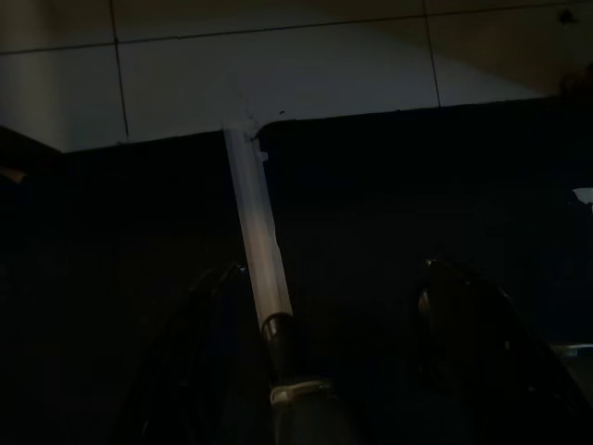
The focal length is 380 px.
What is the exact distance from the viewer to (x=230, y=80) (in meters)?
0.656

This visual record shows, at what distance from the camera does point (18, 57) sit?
2.061 feet

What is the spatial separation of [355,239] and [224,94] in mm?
343

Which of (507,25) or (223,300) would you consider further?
(507,25)

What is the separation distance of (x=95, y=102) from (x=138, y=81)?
0.265ft

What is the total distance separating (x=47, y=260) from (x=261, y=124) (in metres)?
0.419

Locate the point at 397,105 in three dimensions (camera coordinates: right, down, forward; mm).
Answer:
(181, -213, 690)

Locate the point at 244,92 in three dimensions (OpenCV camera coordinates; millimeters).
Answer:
(-99, -225, 656)

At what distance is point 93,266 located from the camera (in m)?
0.608

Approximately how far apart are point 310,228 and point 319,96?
0.779 ft

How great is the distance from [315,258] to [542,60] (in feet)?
2.176

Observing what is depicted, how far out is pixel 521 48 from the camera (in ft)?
2.600

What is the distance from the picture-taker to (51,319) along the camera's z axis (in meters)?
0.596

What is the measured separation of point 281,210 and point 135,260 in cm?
25.6

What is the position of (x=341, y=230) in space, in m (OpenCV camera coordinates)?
(0.071, 0.018, 0.649)

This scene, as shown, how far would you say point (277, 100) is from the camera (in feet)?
2.164

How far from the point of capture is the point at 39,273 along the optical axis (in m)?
0.598

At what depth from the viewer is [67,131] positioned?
62.3cm

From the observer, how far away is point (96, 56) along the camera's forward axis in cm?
64.1

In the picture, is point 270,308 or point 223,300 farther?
point 270,308
